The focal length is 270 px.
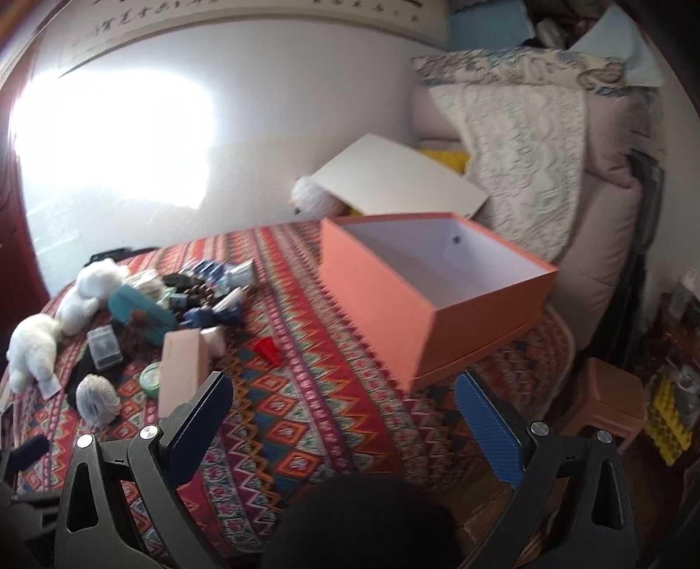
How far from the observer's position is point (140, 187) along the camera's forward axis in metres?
0.673

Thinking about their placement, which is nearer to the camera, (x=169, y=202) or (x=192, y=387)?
(x=192, y=387)

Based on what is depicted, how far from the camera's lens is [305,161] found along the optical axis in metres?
0.889

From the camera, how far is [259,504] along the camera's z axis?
0.637ft

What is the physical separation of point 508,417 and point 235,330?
411 mm

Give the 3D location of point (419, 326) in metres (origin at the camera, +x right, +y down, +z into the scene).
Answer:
(0.080, 0.031, 0.278)

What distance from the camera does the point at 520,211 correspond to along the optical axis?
589 millimetres

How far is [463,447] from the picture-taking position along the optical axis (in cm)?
29.9

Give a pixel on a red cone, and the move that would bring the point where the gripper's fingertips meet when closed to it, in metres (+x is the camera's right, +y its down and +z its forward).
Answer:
[267, 350], offset (-0.109, 0.038, 0.231)

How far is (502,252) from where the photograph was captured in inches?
19.30

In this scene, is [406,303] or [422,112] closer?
[406,303]

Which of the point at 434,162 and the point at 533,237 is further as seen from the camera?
the point at 434,162

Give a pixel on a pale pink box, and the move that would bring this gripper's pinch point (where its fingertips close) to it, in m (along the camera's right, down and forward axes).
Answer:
[181, 367], offset (-0.192, 0.047, 0.139)

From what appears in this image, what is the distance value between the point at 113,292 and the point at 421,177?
0.854 metres

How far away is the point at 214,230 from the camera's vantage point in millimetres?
873

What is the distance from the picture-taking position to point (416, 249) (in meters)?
0.611

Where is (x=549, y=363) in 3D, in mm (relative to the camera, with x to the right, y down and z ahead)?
(410, 132, 410)

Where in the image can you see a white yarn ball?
(96, 396)

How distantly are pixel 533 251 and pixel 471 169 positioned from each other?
0.326 metres

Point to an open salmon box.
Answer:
[431, 298]

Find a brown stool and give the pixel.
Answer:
(605, 409)

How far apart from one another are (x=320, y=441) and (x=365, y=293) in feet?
0.685
